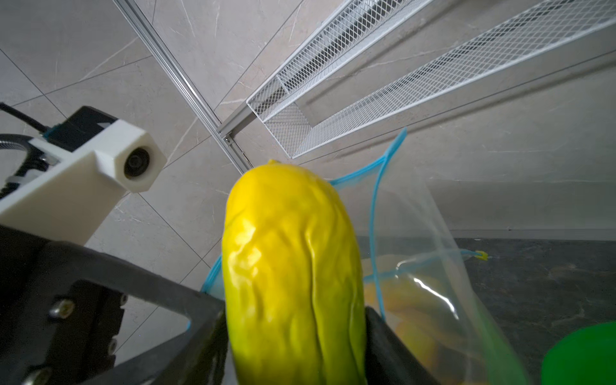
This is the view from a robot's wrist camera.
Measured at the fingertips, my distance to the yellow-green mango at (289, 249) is 4.1 centimeters.
